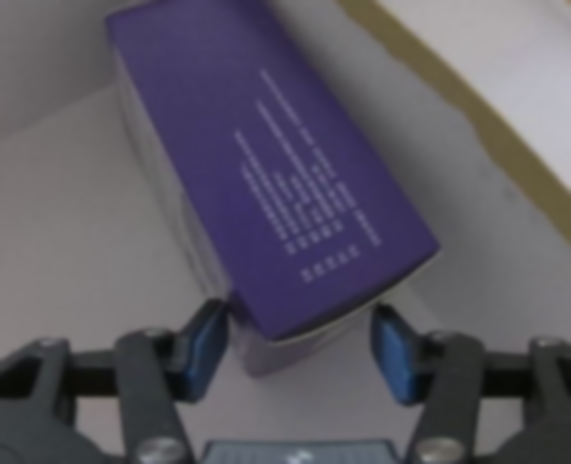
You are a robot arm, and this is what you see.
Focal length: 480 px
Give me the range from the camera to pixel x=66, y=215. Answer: Roughly 22.0 centimetres
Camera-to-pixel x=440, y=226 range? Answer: Roughly 20.0 centimetres
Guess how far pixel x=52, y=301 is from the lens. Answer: Roughly 20.1 centimetres
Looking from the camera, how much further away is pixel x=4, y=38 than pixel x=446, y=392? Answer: Roughly 11.5 centimetres
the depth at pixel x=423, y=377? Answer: Roughly 10.1 centimetres
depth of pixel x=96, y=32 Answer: Roughly 23.0 centimetres
